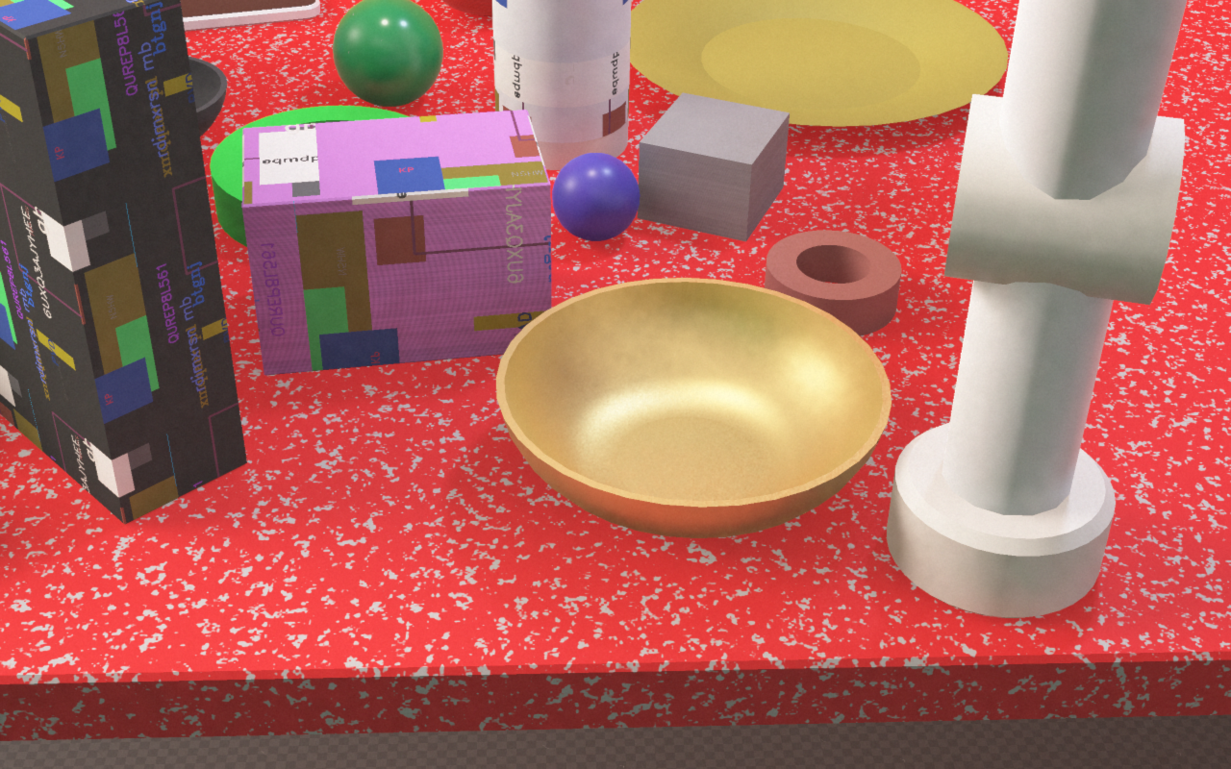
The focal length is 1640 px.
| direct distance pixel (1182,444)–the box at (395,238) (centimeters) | 31.3 |
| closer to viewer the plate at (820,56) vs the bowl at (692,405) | bowl |
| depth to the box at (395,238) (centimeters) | 63.3 |
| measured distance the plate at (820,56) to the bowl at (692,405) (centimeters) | 34.2 |
